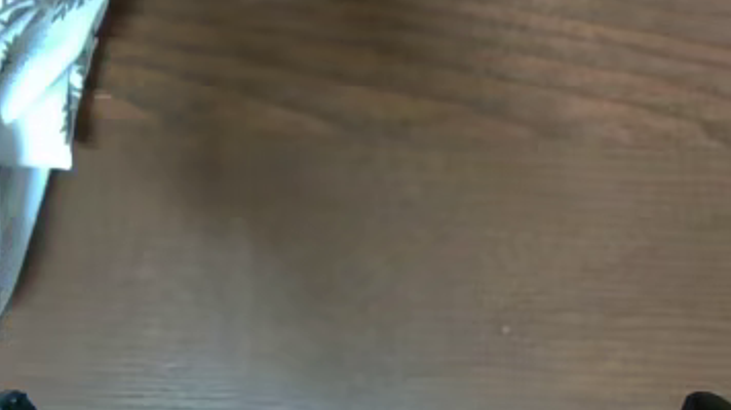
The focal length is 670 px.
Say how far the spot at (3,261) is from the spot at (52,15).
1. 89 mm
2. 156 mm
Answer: 1
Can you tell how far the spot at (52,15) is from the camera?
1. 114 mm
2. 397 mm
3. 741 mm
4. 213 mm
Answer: 4
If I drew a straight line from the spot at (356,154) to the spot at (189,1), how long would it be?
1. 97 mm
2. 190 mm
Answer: 1
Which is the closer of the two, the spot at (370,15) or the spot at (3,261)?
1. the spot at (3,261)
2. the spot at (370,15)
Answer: 1
